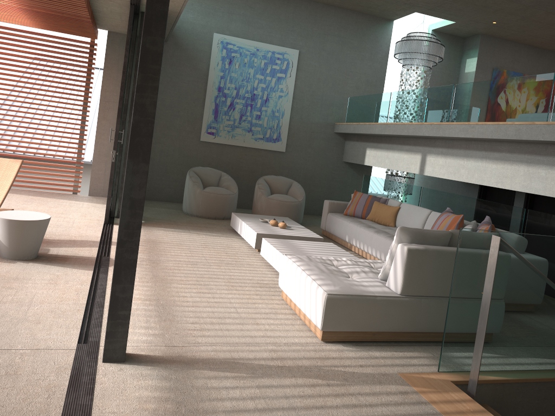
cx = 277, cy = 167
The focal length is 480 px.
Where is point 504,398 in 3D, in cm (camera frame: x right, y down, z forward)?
(154, 156, 324)

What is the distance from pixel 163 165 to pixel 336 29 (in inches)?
174

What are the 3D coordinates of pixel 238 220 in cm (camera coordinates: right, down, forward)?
(-56, 75, 682)

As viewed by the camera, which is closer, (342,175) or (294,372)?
(294,372)

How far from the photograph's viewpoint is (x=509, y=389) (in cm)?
325

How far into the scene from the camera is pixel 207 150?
921cm

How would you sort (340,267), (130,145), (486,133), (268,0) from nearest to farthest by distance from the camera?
(130,145)
(340,267)
(486,133)
(268,0)

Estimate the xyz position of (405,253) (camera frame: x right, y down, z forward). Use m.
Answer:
(0.94, 0.63, 3.52)

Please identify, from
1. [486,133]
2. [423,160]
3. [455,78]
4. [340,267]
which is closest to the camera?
[340,267]

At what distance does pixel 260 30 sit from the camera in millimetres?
9319

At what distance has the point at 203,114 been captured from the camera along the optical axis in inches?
359

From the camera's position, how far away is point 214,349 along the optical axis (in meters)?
3.07

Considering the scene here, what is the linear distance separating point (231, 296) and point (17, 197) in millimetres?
5001

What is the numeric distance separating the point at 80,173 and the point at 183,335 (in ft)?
20.4

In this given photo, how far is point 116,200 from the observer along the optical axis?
8.47 m

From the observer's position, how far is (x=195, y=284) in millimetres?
4339

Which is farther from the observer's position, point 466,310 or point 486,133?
point 486,133

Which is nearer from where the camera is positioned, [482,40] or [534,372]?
[534,372]

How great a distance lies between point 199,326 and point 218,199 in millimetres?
4495

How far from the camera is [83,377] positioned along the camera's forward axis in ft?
8.28

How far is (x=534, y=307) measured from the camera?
11.1 ft

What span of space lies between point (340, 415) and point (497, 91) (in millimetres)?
4776

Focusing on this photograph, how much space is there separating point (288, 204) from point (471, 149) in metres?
3.09
